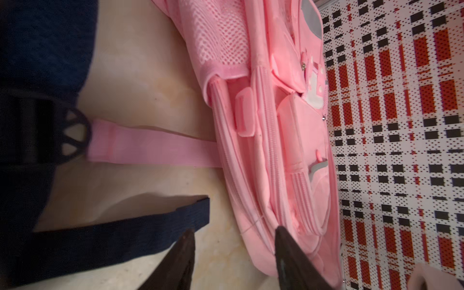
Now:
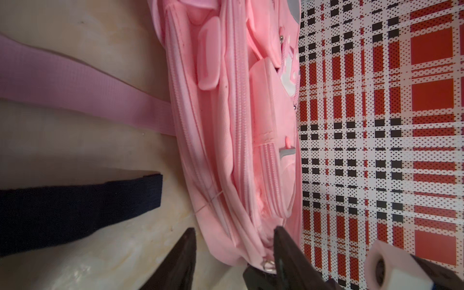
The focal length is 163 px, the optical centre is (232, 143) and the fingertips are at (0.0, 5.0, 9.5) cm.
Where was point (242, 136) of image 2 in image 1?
[276, 171]
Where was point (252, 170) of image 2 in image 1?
[286, 196]
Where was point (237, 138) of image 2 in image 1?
[272, 173]
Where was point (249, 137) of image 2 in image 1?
[281, 170]
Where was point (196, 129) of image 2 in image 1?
[239, 167]
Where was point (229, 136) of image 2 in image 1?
[265, 172]
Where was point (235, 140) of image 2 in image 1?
[270, 175]
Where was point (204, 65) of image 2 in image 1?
[242, 121]
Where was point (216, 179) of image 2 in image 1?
[257, 206]
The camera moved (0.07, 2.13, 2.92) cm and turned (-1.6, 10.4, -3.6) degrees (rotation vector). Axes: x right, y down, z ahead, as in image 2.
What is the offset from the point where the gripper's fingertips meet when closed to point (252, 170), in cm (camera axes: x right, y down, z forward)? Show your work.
Same point in image 1: (286, 196)
Lens distortion: small, but non-square pixels can throw off triangulation
Estimated depth ≈ 11.6 cm
Right of the camera = (x - centre x) × depth / focal length = (252 - 232) × 11.6 / 163 = 1.4 cm
Down from the camera = (y - centre y) × depth / focal length = (170 - 143) × 11.6 / 163 = 1.9 cm
From the fingertips = (right, down, depth) - fingertips = (1.4, 1.9, 11.6) - (0.0, 5.0, 9.5) = (1.4, -3.1, 2.1) cm
Between the fingers? no
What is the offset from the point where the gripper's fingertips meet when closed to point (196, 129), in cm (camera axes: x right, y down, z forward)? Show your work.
Same point in image 1: (239, 167)
Lens distortion: small, but non-square pixels can throw off triangulation
Estimated depth ≈ 10.9 cm
Right of the camera = (x - centre x) × depth / focal length = (196 - 232) × 10.9 / 163 = -2.4 cm
Down from the camera = (y - centre y) × depth / focal length = (129 - 143) × 10.9 / 163 = -0.9 cm
From the fingertips = (right, down, depth) - fingertips = (-2.4, -0.9, 10.9) - (0.0, 5.0, 9.5) = (-2.4, -5.9, 1.4) cm
Between the fingers? no
